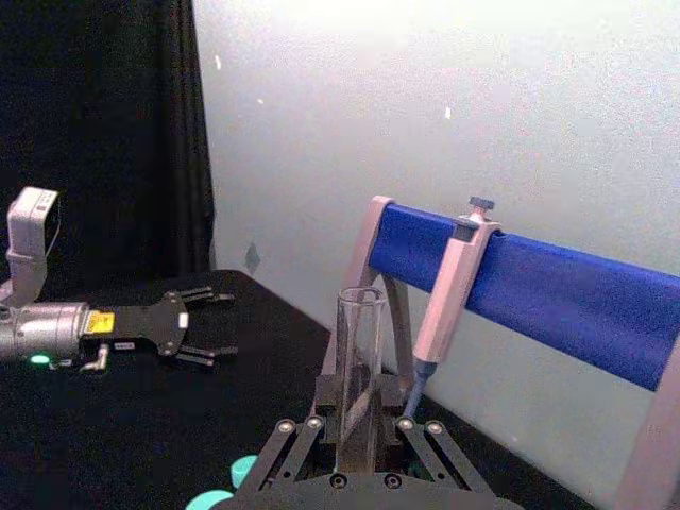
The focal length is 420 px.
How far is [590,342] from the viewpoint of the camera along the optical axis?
271 mm

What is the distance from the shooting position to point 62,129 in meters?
0.846

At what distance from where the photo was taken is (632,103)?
33.2 centimetres

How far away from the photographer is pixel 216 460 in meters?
0.436

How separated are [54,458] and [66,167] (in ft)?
2.143

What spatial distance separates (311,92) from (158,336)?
0.435m

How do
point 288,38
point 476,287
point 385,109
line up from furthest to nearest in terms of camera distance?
point 288,38
point 385,109
point 476,287

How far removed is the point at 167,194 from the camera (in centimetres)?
100.8

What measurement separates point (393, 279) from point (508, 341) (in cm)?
14.3

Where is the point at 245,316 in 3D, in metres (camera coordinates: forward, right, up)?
(0.758, -0.166, -0.110)

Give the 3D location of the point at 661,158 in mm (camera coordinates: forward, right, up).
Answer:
(324, 253, 75)

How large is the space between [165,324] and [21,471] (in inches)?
7.61

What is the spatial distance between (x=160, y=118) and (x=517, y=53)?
810 mm

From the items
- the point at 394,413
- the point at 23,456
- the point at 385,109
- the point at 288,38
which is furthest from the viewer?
the point at 288,38

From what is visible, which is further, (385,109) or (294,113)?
(294,113)

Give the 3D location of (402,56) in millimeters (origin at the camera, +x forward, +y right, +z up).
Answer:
(506, 78, 241)

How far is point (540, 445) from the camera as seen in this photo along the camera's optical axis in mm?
447

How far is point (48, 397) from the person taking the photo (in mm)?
512

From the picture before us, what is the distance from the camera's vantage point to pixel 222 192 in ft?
3.239

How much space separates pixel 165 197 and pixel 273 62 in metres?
0.457

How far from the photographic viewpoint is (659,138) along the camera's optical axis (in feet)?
1.059

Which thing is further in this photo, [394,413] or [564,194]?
[564,194]

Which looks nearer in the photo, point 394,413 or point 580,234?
point 394,413
